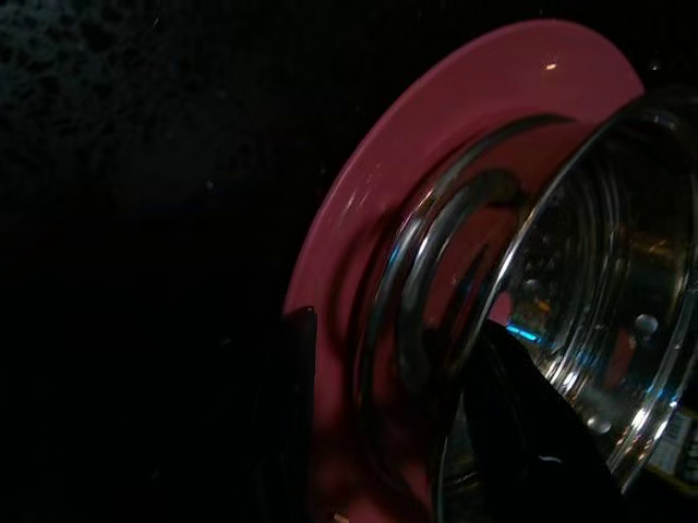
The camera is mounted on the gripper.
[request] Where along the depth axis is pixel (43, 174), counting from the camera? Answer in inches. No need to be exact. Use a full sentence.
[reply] Pixel (43, 174) appears at a camera distance of 3in.
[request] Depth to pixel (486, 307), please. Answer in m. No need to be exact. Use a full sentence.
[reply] Pixel (486, 307) is at a depth of 0.09m.
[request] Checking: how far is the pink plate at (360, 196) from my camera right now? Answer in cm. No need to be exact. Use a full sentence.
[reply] The pink plate at (360, 196) has a depth from the camera of 12cm.
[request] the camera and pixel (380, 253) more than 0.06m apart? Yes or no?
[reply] Yes.
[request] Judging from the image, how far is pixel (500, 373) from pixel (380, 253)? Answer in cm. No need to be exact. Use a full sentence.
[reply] The distance separating pixel (500, 373) and pixel (380, 253) is roughly 5cm.
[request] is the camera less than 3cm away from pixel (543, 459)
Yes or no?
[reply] No.
